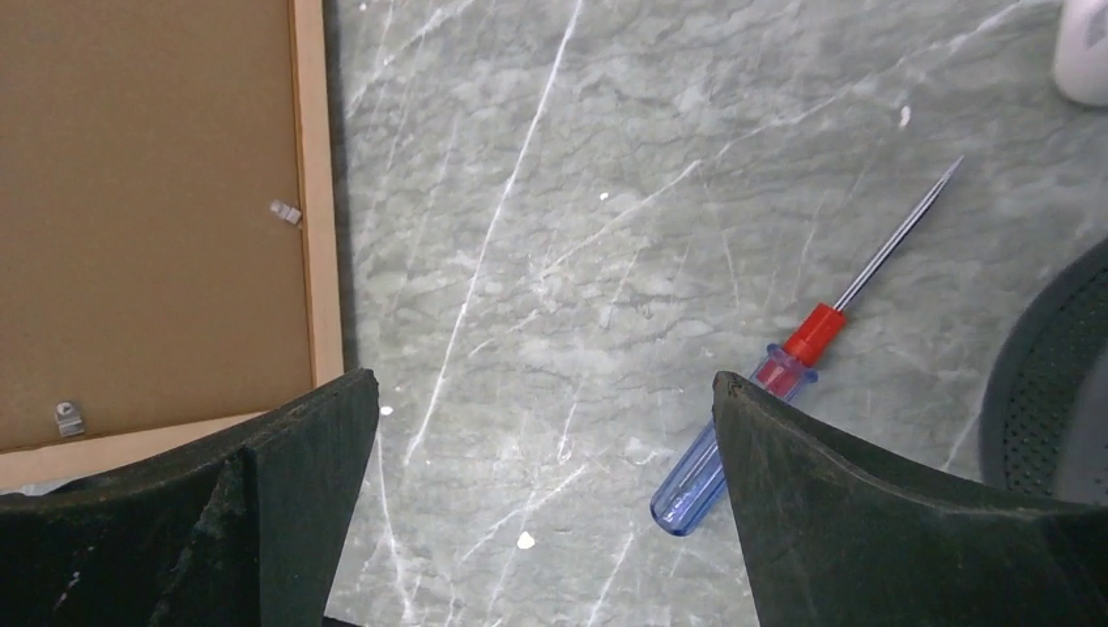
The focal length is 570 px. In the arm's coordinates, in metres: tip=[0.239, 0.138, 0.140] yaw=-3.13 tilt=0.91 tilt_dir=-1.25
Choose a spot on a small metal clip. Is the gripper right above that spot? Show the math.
Small metal clip: at (67, 414)
Spot straight below the gripper: (652, 344)
Offset right in the image ~ -0.228 m
Offset up in the image ~ -0.027 m
Image right, in the arm's axes = (cos(yaw), sin(yaw)) = (cos(-3.13), sin(-3.13)) = (-1.000, -0.012)
Image up, in the arm's axes = (-sin(yaw), cos(yaw)) = (0.012, -1.000)
Move = offset right * image right + offset up * image up = -0.228 * (-1.000, -0.012) + (-0.027) * (0.012, -1.000) = (0.228, 0.030) m
Target = tip + move = (0.239, 0.138) + (0.228, 0.030) = (0.467, 0.168) m
Length of the move = sqrt(0.228**2 + 0.030**2) = 0.230 m
Lined up (within 0.02 m)? 0.230 >= 0.02, so no
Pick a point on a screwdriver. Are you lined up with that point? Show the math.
Screwdriver: at (690, 490)
Spot straight below the gripper: (652, 344)
Offset right in the image ~ 0.020 m
Offset up in the image ~ -0.062 m
Image right, in the arm's axes = (cos(yaw), sin(yaw)) = (cos(-3.13), sin(-3.13)) = (-1.000, -0.012)
Image up, in the arm's axes = (-sin(yaw), cos(yaw)) = (0.012, -1.000)
Move = offset right * image right + offset up * image up = 0.020 * (-1.000, -0.012) + (-0.062) * (0.012, -1.000) = (-0.021, 0.062) m
Target = tip + move = (0.239, 0.138) + (-0.021, 0.062) = (0.218, 0.200) m
Length of the move = sqrt((-0.021)**2 + 0.062**2) = 0.065 m
Lined up (within 0.02 m)? 0.065 >= 0.02, so no
